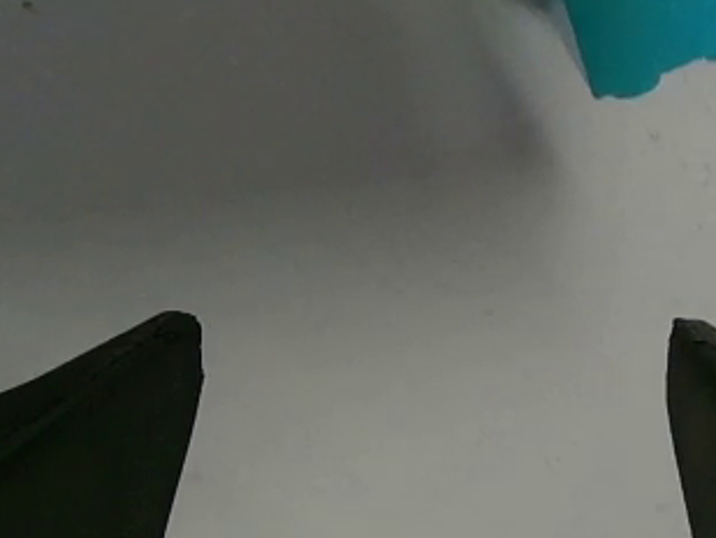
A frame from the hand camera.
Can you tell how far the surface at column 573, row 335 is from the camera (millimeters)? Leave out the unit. 215
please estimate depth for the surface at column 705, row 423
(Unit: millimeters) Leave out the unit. 120
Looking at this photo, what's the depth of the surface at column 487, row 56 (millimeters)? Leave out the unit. 166
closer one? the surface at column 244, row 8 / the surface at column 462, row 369 surface at column 244, row 8
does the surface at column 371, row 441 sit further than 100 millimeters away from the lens Yes
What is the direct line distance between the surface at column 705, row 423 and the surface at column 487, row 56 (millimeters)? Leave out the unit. 79
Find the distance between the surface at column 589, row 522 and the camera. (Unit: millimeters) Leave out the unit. 266
